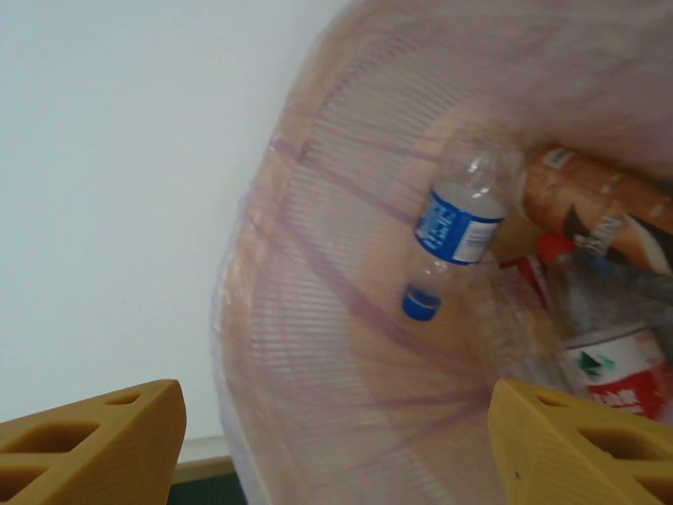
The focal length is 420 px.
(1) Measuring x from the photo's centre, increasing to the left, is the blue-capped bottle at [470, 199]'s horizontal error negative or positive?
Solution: Negative.
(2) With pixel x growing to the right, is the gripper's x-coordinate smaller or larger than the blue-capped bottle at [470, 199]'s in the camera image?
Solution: Smaller.
